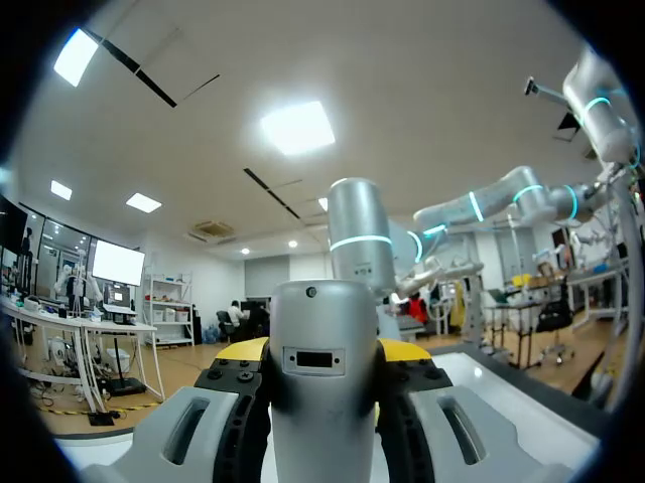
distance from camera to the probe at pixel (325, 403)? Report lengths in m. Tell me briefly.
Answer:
Somewhere near 0.07m.
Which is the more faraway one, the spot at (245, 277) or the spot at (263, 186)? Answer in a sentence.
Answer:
The spot at (245, 277) is more distant.
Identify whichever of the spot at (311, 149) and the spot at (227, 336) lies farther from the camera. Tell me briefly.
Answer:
The spot at (227, 336).
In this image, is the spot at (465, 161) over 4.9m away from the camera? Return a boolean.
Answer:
False
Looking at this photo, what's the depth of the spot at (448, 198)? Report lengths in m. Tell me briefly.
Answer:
3.40m.
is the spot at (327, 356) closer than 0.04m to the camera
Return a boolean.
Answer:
False
